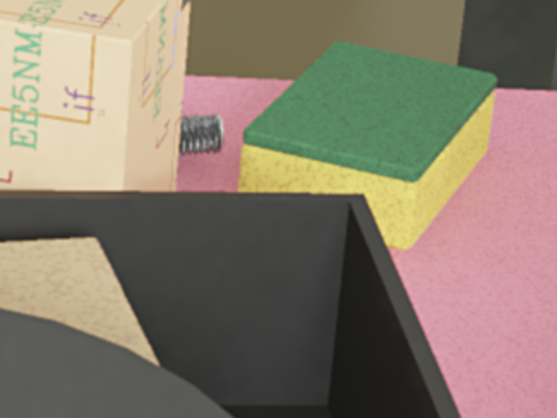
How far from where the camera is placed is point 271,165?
90.2 cm

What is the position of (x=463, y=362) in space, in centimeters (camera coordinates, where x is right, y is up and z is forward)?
(6.2, -5.1, 82.6)

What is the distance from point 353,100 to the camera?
0.94 meters

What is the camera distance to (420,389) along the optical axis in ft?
2.17

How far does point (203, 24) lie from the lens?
2.84 m

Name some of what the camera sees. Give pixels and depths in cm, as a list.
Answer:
- sponge (374,134): 90.7 cm

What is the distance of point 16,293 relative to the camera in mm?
682

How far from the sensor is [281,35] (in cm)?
283.6

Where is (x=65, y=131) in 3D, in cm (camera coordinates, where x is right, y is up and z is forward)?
(-6.4, 2.4, 74.5)

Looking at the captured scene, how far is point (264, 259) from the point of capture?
0.76 metres

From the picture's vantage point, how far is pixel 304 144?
0.89m
